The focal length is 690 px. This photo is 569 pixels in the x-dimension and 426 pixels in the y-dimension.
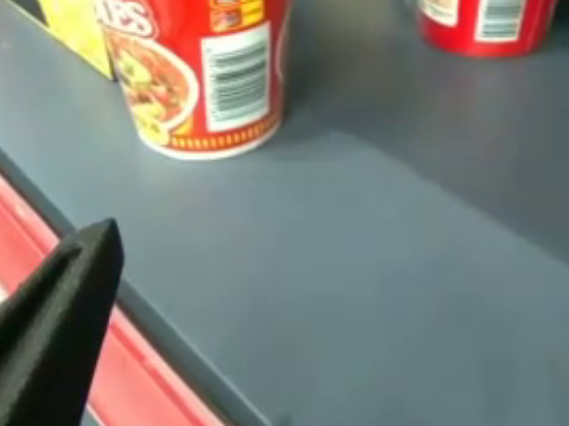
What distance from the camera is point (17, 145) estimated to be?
0.960 feet

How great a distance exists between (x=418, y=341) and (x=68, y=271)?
0.116 m

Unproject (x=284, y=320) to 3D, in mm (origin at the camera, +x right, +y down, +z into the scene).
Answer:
(0, 32, 207)

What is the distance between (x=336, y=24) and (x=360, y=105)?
81 mm

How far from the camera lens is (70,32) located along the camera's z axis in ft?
1.142

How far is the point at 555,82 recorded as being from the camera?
11.71 inches

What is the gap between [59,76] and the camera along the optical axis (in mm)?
333

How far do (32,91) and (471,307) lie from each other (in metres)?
0.224

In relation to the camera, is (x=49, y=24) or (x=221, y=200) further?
(x=49, y=24)

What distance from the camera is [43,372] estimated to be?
9.0 centimetres

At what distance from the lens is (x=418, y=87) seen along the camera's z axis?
302mm

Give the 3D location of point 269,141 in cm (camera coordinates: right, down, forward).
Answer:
(-0.5, -2.8, 27.9)

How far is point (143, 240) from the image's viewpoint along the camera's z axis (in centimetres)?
24.1

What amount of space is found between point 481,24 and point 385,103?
6.6 centimetres

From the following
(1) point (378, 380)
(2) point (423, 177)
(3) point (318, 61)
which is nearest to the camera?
(1) point (378, 380)

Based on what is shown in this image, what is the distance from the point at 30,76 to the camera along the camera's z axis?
1.097 ft

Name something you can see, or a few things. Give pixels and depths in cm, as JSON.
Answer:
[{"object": "barcode", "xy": [229, 82], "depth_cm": 25.5}]

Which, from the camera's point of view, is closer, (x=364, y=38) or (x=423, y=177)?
(x=423, y=177)
